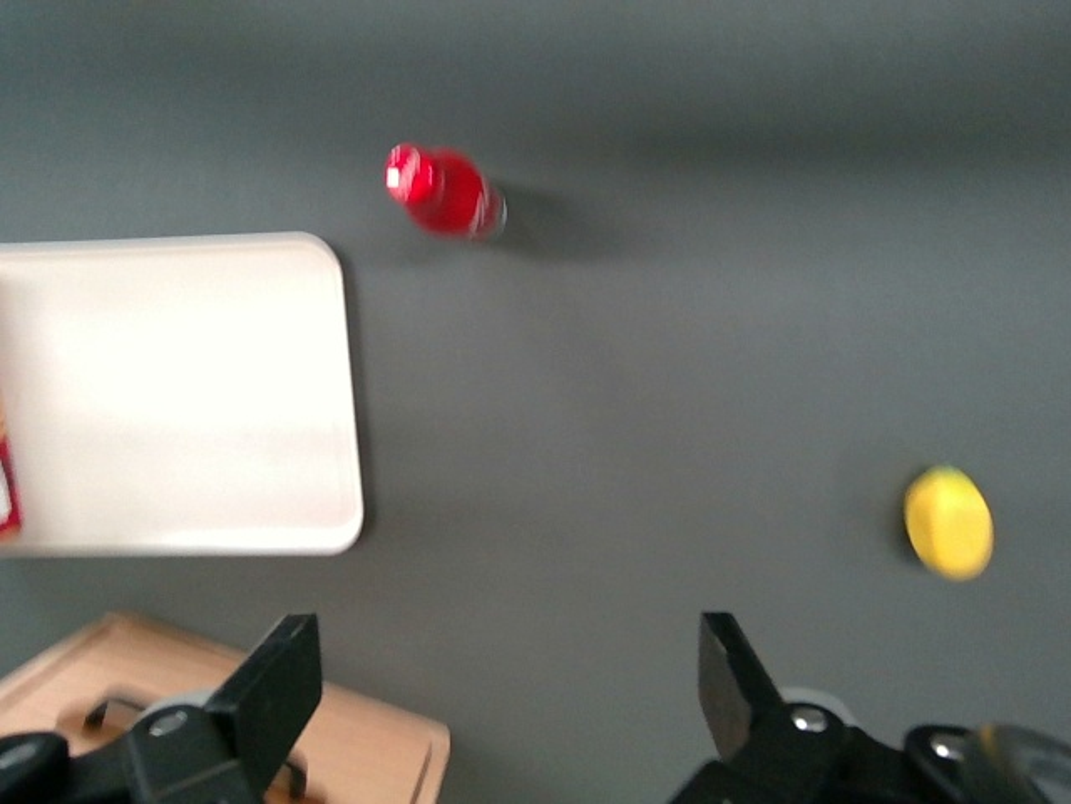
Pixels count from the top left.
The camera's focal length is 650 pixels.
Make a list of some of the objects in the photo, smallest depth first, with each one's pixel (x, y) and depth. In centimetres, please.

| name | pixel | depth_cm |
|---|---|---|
| red bottle | [442, 191] | 35.0 |
| yellow lemon | [949, 521] | 49.3 |
| white rectangular tray | [186, 396] | 53.8 |
| brown wooden tray | [353, 749] | 54.6 |
| red snack package | [9, 499] | 55.7 |

